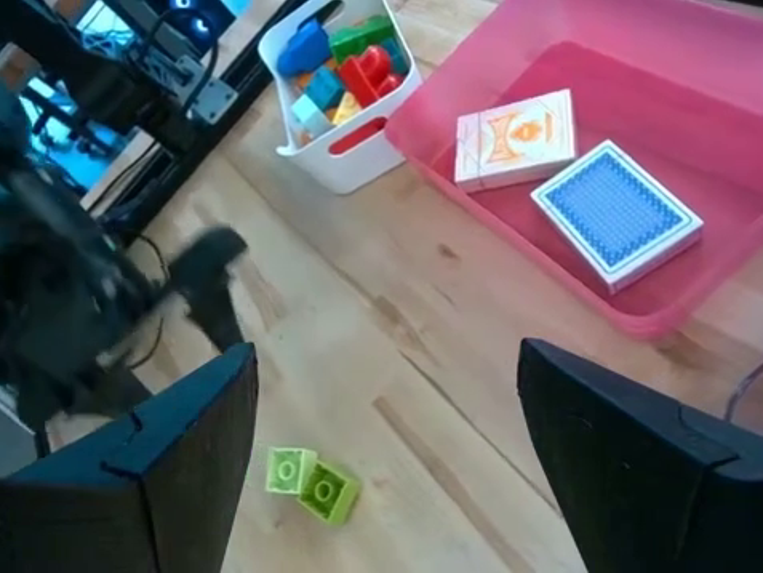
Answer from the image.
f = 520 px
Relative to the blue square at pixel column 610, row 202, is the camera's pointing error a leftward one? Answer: yes
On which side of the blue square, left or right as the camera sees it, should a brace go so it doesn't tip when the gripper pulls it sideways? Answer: left
